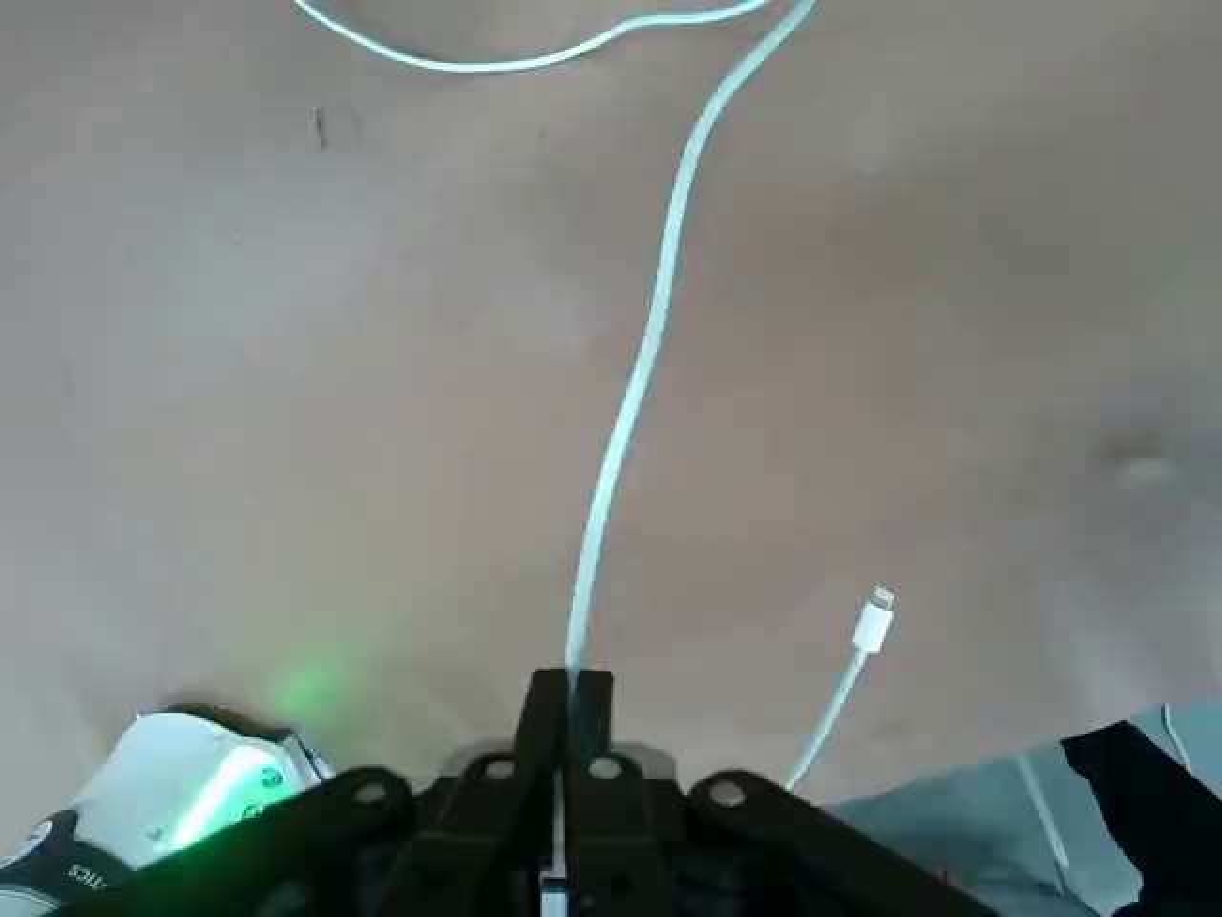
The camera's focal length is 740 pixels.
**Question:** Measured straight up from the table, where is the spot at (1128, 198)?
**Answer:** 0.000 m.

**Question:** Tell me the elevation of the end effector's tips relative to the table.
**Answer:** 0.272 m.

